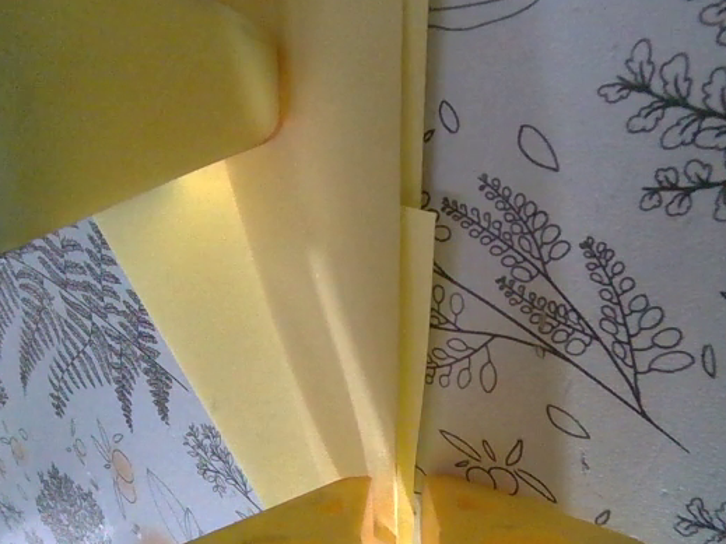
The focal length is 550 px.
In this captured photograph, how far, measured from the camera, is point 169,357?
0.428ft

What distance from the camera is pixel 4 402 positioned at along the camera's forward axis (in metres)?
0.206

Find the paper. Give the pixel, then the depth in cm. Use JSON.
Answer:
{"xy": [319, 309], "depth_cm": 9.2}

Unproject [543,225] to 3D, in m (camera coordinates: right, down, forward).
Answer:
(0.023, -0.006, 0.069)

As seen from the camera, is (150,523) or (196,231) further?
(150,523)

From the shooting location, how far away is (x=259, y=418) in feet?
0.365

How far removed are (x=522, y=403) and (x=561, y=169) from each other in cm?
3.3

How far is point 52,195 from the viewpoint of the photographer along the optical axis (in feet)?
0.192

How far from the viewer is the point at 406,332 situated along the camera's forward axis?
3.30 inches

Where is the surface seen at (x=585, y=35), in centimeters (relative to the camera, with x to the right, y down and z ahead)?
(2.5, -2.7, 6.2)

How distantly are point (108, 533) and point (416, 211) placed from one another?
0.164 metres

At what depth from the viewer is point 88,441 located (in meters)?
0.170

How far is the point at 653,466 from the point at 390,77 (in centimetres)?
6.2

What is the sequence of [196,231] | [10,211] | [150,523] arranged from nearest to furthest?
[10,211], [196,231], [150,523]

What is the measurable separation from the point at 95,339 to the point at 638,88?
0.469ft

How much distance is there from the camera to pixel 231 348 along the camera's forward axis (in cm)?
11.1

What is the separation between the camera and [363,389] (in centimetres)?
9.0

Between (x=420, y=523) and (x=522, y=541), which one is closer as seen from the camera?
(x=522, y=541)
